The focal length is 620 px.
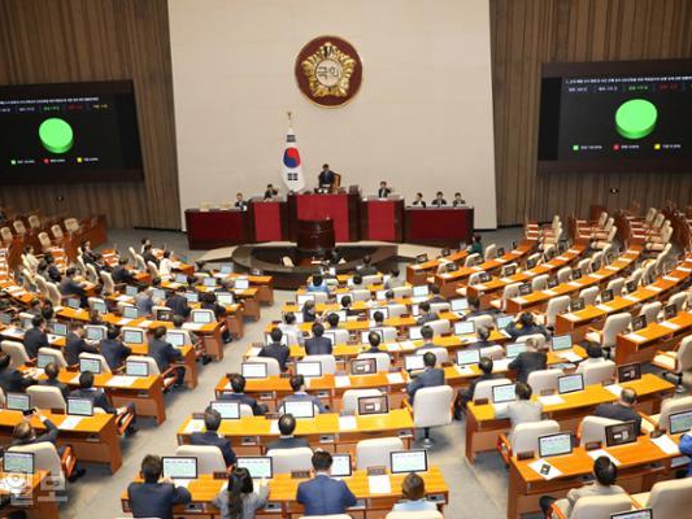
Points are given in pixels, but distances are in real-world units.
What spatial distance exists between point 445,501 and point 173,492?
262 cm

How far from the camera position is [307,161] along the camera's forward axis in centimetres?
2121

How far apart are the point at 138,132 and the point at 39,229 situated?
478cm

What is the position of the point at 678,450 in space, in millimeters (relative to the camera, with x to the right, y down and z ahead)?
(3426, 1975, 6431)

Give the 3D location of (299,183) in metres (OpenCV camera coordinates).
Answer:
(-1.55, -2.51, 20.47)

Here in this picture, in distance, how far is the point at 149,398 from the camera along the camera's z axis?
353 inches

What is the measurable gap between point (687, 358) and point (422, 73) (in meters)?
13.8

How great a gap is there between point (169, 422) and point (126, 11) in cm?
1694

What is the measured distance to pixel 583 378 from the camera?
8010 millimetres

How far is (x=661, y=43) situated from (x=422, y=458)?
1893cm

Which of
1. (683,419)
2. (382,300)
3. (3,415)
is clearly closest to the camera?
(683,419)

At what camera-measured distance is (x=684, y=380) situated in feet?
31.6

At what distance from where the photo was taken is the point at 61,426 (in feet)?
24.7

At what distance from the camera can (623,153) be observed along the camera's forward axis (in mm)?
20400

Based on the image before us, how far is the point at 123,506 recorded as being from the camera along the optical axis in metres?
6.19

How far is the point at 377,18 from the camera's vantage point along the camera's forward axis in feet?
65.2

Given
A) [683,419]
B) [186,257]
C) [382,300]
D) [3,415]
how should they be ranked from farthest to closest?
[186,257] > [382,300] > [3,415] > [683,419]

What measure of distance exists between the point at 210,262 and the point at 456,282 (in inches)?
315

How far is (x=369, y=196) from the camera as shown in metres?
20.4

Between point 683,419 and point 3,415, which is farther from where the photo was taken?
point 3,415

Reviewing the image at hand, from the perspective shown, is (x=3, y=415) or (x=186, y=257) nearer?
(x=3, y=415)

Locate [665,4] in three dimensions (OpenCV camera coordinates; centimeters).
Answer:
(1014, -810, 1980)

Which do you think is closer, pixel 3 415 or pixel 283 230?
pixel 3 415
